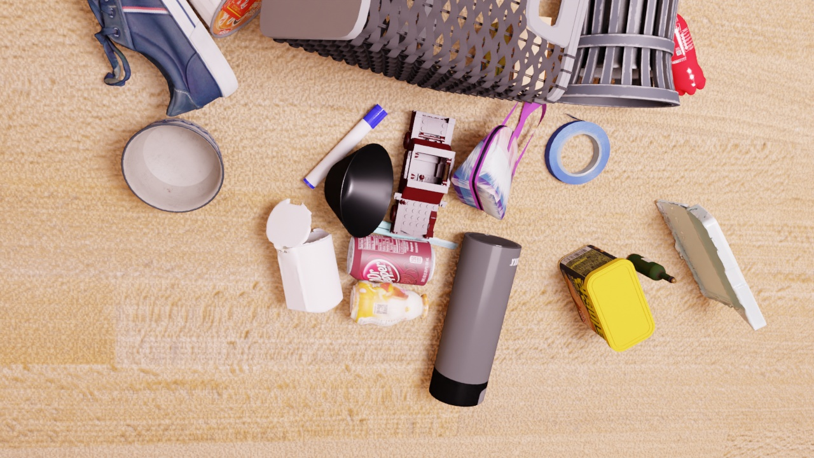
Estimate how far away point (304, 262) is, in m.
0.729
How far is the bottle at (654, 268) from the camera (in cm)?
86.1
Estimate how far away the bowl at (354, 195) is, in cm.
76.5
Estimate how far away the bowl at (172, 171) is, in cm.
71.9
